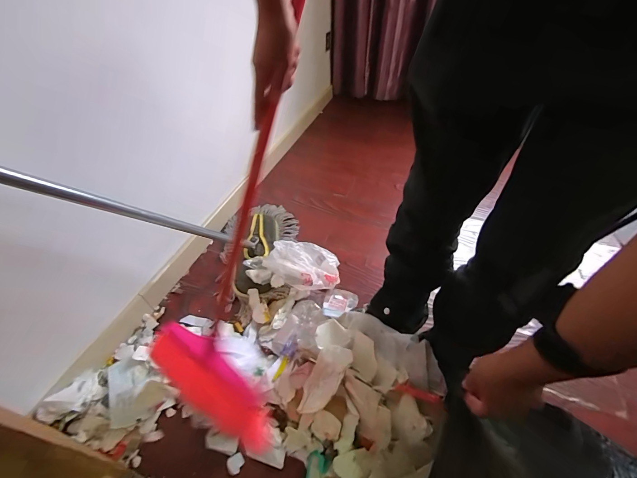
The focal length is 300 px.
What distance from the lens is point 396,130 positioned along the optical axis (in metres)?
1.874

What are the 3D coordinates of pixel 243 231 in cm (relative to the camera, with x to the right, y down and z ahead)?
(-26.0, -2.7, 104.2)

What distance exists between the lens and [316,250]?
2.918ft

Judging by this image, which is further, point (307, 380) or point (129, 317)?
point (129, 317)

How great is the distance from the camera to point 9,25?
51.6 centimetres

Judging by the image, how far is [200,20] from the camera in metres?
0.910

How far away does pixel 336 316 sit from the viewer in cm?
74.1

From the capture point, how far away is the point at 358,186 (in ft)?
4.448

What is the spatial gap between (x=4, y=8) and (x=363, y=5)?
1.623 m

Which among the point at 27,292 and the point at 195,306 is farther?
the point at 195,306

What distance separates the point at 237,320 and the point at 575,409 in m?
0.835

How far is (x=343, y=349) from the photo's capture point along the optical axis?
0.653 meters

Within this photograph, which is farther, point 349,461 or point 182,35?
point 182,35

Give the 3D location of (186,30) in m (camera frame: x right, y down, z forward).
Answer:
(-0.390, -0.617, 0.888)

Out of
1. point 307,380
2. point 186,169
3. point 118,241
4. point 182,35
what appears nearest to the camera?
point 307,380

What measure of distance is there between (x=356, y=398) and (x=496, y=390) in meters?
0.301

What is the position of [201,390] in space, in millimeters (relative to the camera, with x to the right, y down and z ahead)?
(-223, 288, 570)

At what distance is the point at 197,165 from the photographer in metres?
1.046

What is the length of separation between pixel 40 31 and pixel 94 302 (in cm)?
56.8

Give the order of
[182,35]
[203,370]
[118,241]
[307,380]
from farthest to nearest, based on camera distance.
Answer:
1. [182,35]
2. [118,241]
3. [307,380]
4. [203,370]

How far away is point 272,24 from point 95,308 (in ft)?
2.413

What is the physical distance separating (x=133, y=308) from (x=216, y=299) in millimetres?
210

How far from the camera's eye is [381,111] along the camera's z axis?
73.84 inches
